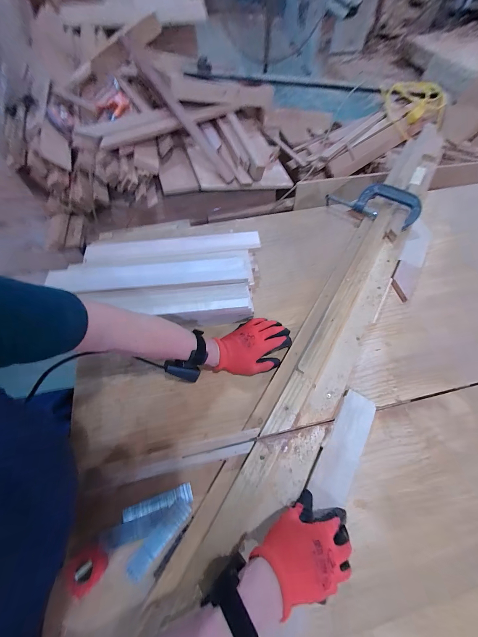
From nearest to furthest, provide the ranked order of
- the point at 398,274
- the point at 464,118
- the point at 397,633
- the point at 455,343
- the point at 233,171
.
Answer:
the point at 397,633, the point at 455,343, the point at 398,274, the point at 233,171, the point at 464,118

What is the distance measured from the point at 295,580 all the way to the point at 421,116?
204.4cm

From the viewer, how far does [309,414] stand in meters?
0.445

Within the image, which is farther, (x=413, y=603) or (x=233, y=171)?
(x=233, y=171)

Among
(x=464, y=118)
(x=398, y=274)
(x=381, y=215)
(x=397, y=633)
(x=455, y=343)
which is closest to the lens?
(x=397, y=633)

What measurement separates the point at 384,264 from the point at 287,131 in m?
1.176

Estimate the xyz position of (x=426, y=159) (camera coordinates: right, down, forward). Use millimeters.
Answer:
(695, -591, 870)

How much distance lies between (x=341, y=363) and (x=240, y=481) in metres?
0.297

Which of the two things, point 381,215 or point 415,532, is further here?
point 381,215

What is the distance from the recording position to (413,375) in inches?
19.82

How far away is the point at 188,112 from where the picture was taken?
1.063 metres

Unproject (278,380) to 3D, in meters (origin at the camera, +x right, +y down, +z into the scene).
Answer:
(0.081, 0.129, 0.483)

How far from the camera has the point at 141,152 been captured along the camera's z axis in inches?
35.07

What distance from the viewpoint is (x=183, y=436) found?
17.75 inches

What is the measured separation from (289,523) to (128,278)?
52.0 centimetres

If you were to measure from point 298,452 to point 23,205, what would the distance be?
123.4 centimetres

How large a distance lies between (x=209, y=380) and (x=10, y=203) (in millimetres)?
1041

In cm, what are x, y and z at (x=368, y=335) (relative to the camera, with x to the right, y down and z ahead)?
(30.3, 4.1, 55.0)

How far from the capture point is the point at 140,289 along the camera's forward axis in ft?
1.654

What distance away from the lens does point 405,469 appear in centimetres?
41.9

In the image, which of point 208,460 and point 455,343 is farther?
point 455,343

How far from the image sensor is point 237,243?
0.610m

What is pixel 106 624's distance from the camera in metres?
0.335
